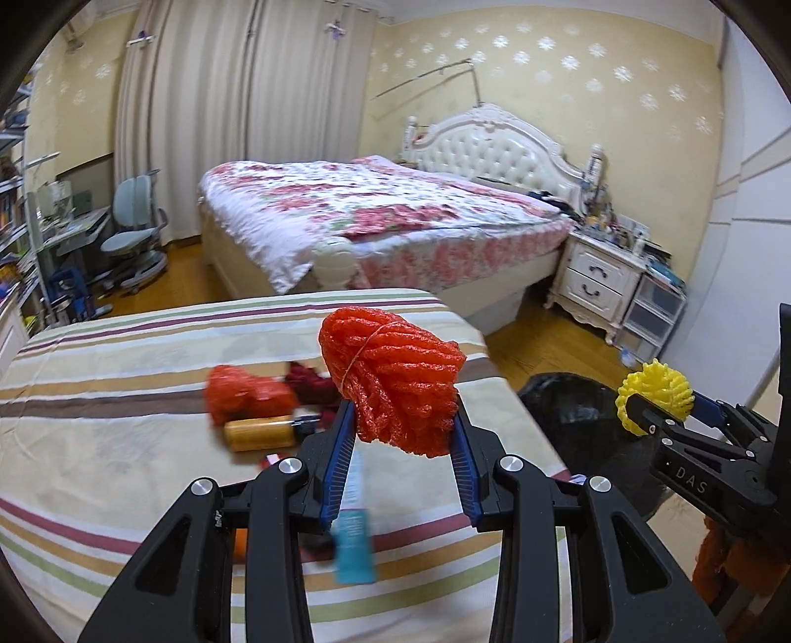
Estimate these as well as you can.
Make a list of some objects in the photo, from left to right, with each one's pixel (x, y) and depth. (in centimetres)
red plastic bag: [231, 393], 19.5 cm
orange cylindrical bottle: [272, 434], 19.4 cm
dark red cloth: [310, 388], 24.0 cm
red plastic bag: [400, 378], 11.1 cm
bed: [460, 227], 90.8 cm
black trash bin: [577, 414], 41.3 cm
white nightstand: [595, 281], 153.4 cm

